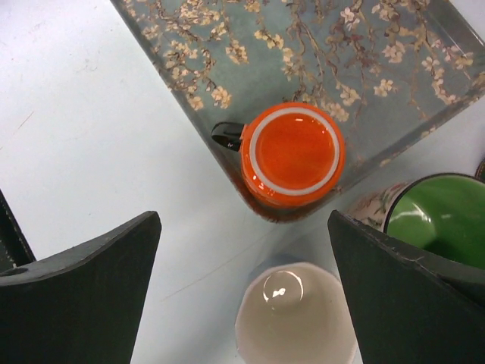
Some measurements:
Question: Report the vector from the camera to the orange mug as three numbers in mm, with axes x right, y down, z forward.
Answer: [37, -29, 236]

